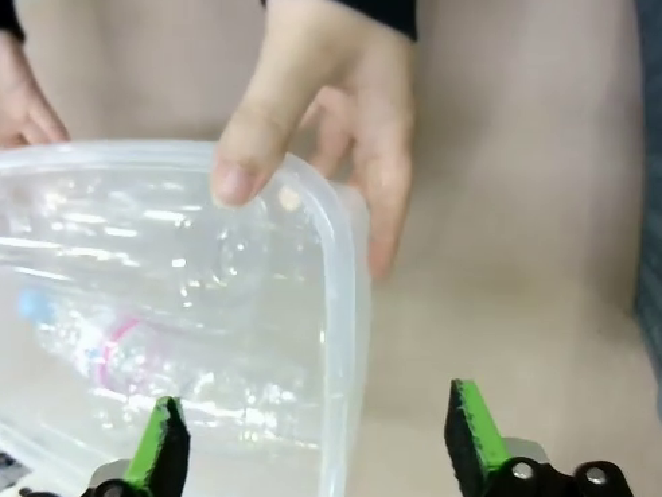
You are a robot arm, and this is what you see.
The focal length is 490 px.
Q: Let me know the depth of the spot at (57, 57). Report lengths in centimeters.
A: 43.6
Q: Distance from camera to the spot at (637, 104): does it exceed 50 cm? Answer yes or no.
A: No.
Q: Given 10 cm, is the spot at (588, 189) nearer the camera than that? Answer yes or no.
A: No.
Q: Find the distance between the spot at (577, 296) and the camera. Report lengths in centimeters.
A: 31.2
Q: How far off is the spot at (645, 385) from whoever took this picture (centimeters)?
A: 30.2
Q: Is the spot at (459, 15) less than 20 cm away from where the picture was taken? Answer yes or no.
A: No.
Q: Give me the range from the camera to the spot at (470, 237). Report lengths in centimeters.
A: 33.3
